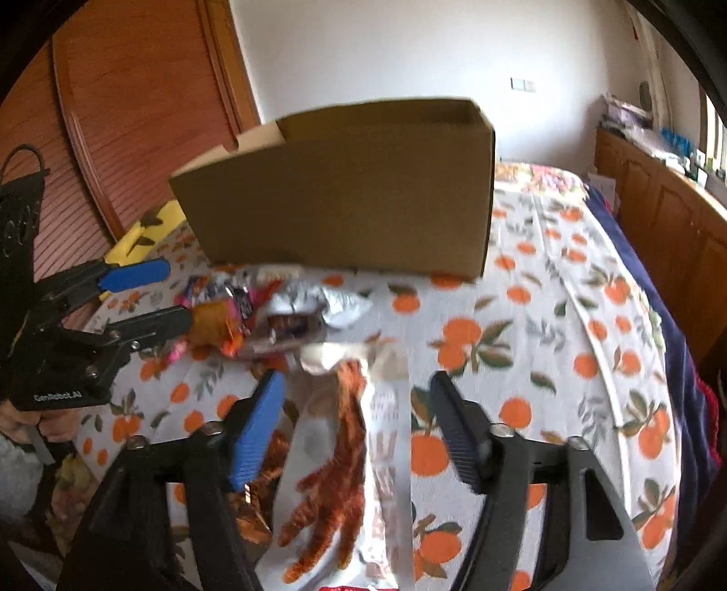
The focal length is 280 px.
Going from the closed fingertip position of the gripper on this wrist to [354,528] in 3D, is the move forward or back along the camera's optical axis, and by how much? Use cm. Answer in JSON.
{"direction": "back", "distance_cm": 3.6}

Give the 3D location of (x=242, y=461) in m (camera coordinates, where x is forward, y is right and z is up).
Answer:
(0.064, -0.032, -0.044)

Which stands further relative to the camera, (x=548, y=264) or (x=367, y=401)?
(x=548, y=264)

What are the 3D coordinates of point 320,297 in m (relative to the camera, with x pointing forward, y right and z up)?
(0.189, -0.025, 0.002)

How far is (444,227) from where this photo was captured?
7.41 inches

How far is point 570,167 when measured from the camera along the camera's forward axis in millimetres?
1402

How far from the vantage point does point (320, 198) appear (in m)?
0.200

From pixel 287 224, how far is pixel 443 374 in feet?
0.599

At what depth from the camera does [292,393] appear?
17.1 cm

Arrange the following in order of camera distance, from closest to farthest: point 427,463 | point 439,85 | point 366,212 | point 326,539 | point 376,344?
point 326,539 < point 427,463 < point 376,344 < point 366,212 < point 439,85

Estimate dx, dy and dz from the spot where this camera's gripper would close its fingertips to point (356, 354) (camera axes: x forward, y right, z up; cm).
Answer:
(4.2, -0.1, 0.3)

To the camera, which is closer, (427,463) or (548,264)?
(427,463)

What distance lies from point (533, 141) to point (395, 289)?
78.54 inches

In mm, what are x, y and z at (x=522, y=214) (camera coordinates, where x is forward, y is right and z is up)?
(274, 194, 101)

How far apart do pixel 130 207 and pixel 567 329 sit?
3.298 feet

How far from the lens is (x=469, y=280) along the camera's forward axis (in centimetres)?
21.5

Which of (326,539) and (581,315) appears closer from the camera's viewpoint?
(326,539)

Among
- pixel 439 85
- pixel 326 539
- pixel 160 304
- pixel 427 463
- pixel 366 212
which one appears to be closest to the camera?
pixel 326 539

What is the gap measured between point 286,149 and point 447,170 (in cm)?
11.1

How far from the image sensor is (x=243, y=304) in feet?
0.712

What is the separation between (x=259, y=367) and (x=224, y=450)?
131 millimetres

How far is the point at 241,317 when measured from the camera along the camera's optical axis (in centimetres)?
20.5

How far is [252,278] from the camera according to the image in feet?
0.780

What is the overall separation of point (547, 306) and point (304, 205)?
8.14 inches

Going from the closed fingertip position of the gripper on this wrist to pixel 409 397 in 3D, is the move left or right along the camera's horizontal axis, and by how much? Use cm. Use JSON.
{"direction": "right", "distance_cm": 2.9}

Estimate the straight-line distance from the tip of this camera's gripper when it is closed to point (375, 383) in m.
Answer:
0.034

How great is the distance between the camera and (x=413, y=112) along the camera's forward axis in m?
0.309
